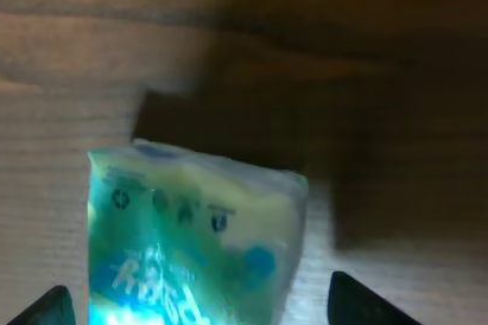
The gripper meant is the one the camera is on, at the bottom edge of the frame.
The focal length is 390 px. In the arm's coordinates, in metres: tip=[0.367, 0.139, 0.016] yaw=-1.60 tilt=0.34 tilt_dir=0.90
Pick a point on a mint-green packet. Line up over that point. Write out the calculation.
Mint-green packet: at (198, 214)
Going straight down, the gripper lands at: (190, 316)
Offset right in the picture ≈ 0.004 m
Offset up in the picture ≈ 0.029 m
Picture right, in the arm's axes = (cos(yaw), sin(yaw)) = (cos(-1.60), sin(-1.60)) = (-0.029, -1.000)
Picture up, in the arm's axes = (-sin(yaw), cos(yaw)) = (1.000, -0.029)
Move = offset right × picture right + offset up × picture up = 0.004 × (-0.029, -1.000) + 0.029 × (1.000, -0.029) = (0.029, -0.005) m
Target = tip + move = (0.367, 0.139) + (0.029, -0.005) = (0.396, 0.134) m
Distance to move = √(0.029² + (-0.005)²) = 0.029 m
Lined up before moving (within 0.02 m)? 0.029 ≥ 0.02, so no
